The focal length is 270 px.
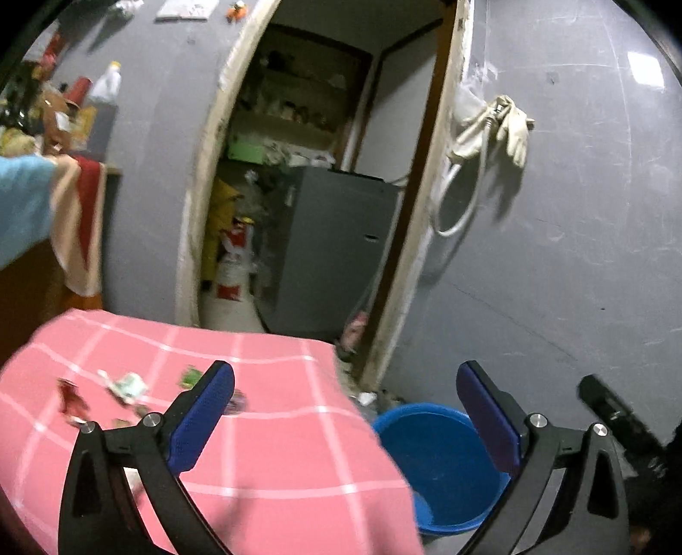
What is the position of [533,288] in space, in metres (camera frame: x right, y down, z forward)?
(0.531, 0.026, 0.588)

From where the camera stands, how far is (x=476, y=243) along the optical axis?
79.2 cm

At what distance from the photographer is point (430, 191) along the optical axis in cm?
84.1

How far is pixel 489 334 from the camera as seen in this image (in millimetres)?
708

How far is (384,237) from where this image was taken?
4.217 ft

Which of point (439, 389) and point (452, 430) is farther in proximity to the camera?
point (439, 389)

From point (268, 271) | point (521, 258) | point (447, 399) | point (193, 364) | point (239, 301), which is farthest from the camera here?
point (239, 301)

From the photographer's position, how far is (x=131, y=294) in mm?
570

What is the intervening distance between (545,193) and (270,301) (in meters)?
1.217

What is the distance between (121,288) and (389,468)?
0.765 m

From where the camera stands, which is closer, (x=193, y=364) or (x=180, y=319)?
(x=193, y=364)

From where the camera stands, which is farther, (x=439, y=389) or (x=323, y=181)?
(x=323, y=181)

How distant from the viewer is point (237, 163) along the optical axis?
1.560 metres

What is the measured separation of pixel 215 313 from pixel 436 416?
1308mm

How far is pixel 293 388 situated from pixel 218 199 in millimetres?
1412

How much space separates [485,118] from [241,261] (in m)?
1.469

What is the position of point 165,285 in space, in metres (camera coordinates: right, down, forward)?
(-0.489, 0.018, 0.615)

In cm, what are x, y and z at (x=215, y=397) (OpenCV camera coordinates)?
(-4.9, 4.6, 8.7)

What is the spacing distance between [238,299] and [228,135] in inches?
44.93

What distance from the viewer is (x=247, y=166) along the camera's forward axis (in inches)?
62.29

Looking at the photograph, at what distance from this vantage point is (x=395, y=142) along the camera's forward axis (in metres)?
1.351

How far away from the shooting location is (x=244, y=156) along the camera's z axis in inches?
60.89

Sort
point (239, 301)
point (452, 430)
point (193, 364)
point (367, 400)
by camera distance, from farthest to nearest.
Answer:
point (239, 301), point (367, 400), point (452, 430), point (193, 364)
